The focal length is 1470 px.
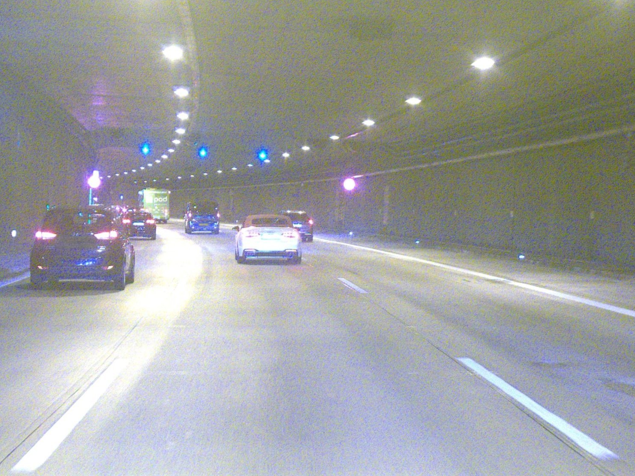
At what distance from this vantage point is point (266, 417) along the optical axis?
36.1 ft

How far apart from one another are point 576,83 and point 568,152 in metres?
7.84

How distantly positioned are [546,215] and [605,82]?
11.0 meters

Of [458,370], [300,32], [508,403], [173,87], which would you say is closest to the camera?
[508,403]

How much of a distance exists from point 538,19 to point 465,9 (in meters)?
1.65

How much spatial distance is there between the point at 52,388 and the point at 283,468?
445 centimetres

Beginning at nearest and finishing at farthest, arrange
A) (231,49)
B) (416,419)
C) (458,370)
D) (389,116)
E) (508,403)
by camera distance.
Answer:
(416,419) < (508,403) < (458,370) < (231,49) < (389,116)

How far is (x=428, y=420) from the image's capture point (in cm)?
1083

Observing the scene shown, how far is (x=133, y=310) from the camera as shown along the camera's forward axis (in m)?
22.5

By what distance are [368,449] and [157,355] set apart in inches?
250

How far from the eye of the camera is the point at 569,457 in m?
9.32

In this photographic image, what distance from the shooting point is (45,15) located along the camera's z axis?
28125 millimetres

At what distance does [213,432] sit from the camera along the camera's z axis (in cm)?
1014

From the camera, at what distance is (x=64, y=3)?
26352 mm

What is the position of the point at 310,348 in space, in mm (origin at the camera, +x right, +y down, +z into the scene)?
(-79, 1228, 16407)

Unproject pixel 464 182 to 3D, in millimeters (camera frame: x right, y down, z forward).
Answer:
(6151, -2306, 61772)

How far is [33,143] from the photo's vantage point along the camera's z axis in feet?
145

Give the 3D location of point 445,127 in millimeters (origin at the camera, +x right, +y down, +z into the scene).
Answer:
(4990, -4296, 57159)

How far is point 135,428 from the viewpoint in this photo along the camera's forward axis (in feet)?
34.0

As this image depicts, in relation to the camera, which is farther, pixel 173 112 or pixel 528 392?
pixel 173 112

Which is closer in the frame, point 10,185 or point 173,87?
point 10,185

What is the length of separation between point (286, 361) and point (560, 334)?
4813mm

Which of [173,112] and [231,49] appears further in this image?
[173,112]
